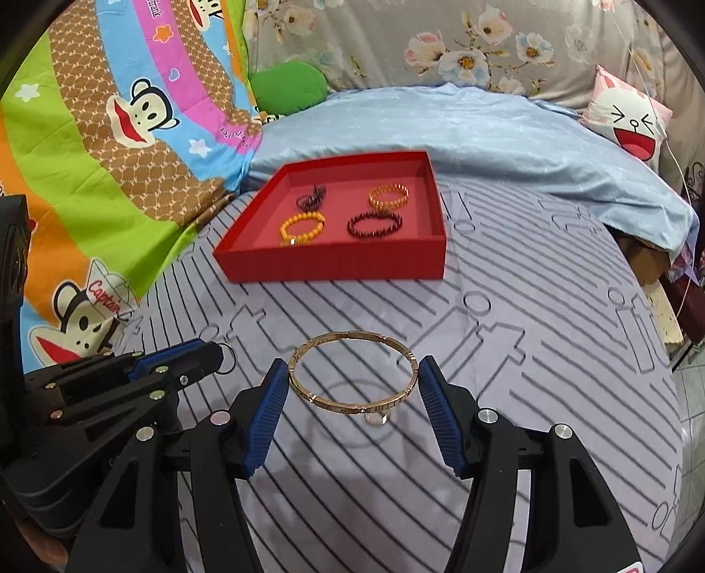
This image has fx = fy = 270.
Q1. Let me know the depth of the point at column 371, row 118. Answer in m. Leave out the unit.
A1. 0.616

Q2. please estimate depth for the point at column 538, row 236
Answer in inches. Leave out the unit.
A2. 10.7

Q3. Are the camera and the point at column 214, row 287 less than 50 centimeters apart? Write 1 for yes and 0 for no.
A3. 1

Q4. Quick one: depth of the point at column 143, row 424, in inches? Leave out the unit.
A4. 2.6

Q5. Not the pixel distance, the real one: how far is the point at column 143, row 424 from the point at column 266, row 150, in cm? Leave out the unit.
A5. 62.9

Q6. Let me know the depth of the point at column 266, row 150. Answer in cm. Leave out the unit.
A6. 54.6

